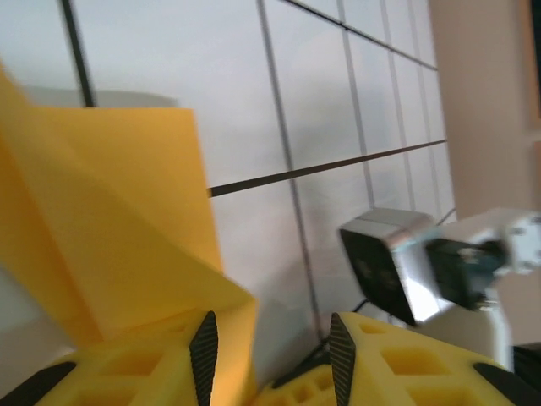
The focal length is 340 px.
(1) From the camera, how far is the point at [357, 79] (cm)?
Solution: 26.1 cm
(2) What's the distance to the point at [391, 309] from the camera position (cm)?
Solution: 14.2 cm
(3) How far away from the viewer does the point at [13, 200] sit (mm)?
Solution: 86 mm
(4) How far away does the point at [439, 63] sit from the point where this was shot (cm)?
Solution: 50.8 cm
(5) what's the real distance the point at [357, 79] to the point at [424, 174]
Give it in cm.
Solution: 17.7 cm
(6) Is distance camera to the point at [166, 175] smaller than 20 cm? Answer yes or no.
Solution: yes
